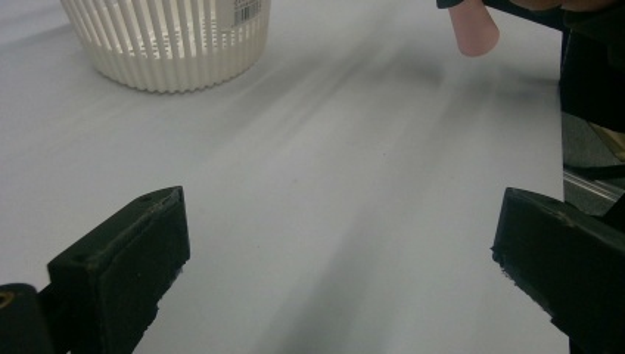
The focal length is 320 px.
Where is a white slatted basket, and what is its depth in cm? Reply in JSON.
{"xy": [161, 44], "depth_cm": 20.5}
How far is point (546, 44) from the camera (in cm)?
41.5
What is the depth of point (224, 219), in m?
0.180
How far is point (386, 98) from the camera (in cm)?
28.2
